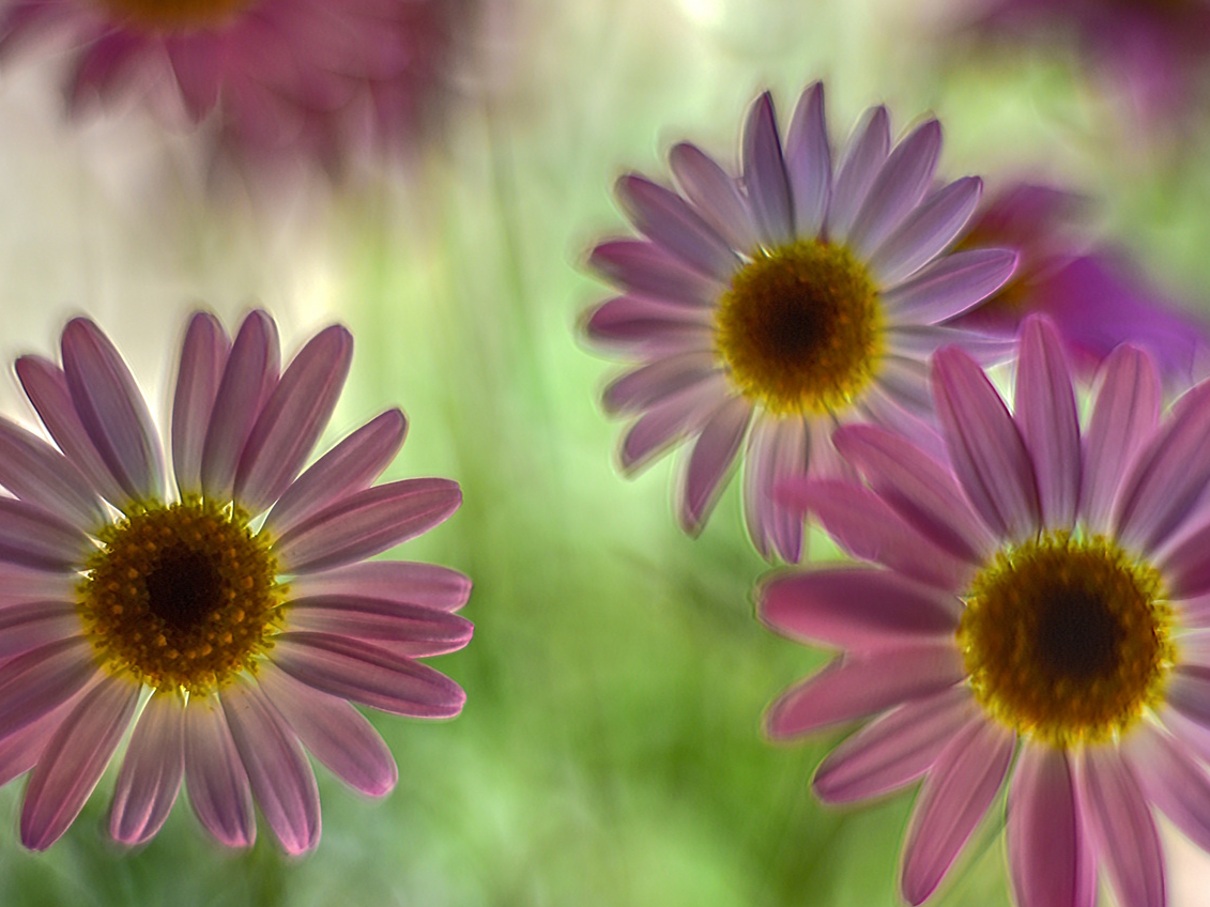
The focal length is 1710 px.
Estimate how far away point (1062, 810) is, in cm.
11.6
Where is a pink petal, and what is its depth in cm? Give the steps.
Pixel: (1050, 420)
Opposite edges: (1036, 314), (1063, 529)
Apparent span = √((1063 - 1036)² + (529 - 314)²) = 217 px
Actual span ≈ 1.4 cm
Distance = focal length × actual span / apparent span = 1710 × 1.4 / 217 = 11.0 cm
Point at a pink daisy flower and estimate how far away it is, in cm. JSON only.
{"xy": [1066, 630], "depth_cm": 12.1}
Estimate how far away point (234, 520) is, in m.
0.127
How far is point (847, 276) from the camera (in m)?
0.126
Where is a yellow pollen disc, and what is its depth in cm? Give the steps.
Pixel: (1068, 639)
Opposite edges: (965, 602), (1166, 675)
Apparent span = √((1166 - 965)² + (675 - 602)²) = 214 px
Actual span ≈ 1.5 cm
Distance = focal length × actual span / apparent span = 1710 × 1.5 / 214 = 12.0 cm
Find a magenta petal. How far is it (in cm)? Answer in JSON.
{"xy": [1050, 854], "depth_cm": 11.3}
